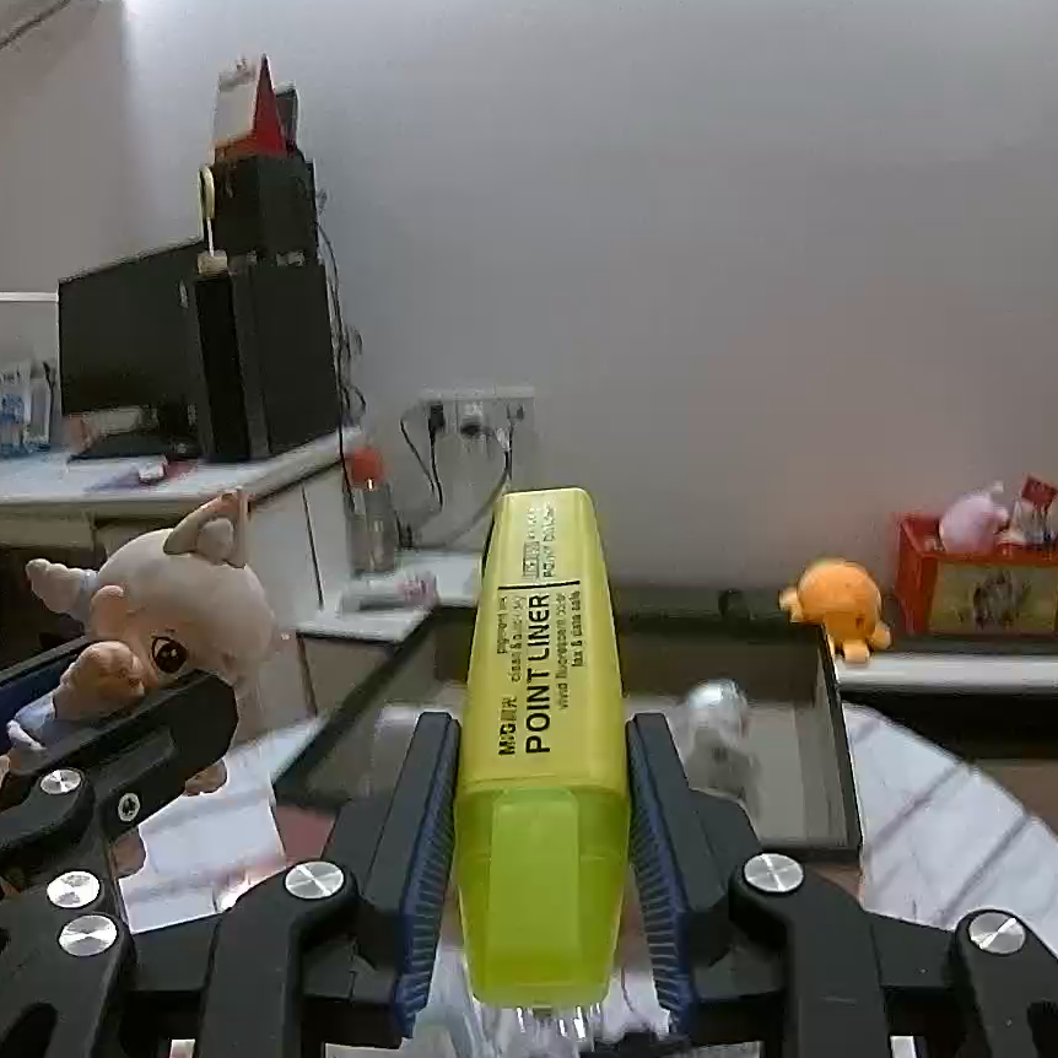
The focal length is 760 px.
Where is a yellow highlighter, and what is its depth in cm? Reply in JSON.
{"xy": [546, 678], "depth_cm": 11.5}
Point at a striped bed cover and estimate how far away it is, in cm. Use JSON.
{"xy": [957, 813], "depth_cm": 35.0}
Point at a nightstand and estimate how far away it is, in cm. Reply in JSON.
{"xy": [982, 678], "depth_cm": 103.1}
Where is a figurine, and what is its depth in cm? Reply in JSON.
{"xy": [160, 616], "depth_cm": 13.5}
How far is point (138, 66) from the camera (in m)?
1.446
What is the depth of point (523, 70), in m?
1.254
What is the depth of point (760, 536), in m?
1.431
